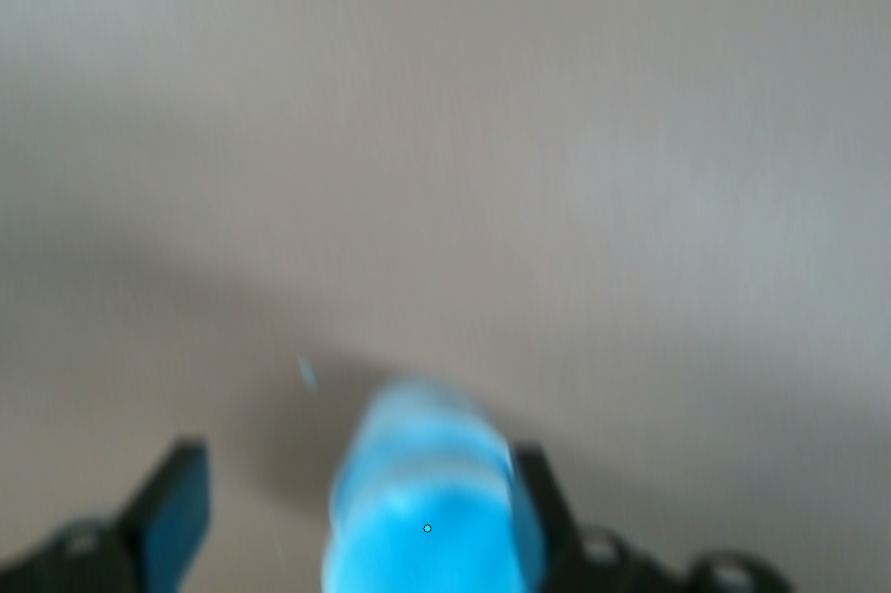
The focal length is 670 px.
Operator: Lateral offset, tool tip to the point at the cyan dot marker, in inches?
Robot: Right: 0.7 inches
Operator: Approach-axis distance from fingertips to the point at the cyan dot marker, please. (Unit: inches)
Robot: 1.2 inches
